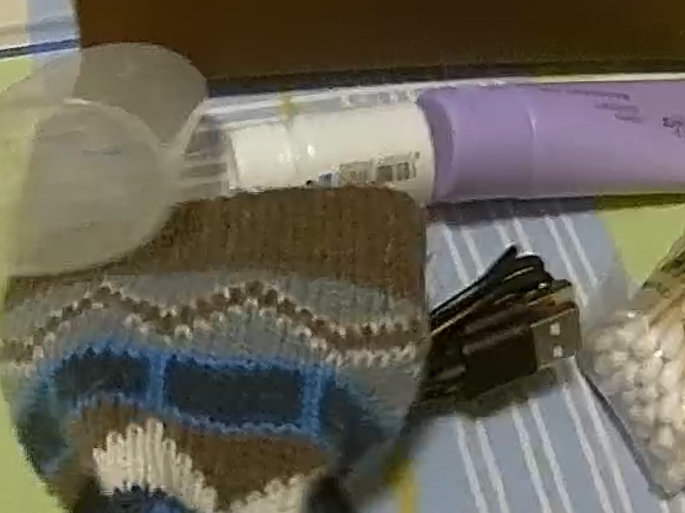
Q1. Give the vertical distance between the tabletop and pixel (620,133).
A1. 19 mm

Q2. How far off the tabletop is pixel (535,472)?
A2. 0 mm

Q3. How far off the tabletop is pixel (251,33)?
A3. 21 mm

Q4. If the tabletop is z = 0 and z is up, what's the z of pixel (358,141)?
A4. 24 mm

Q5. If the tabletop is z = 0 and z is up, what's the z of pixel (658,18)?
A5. 22 mm

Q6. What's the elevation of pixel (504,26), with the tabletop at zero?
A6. 19 mm

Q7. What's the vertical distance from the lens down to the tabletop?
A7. 190 mm

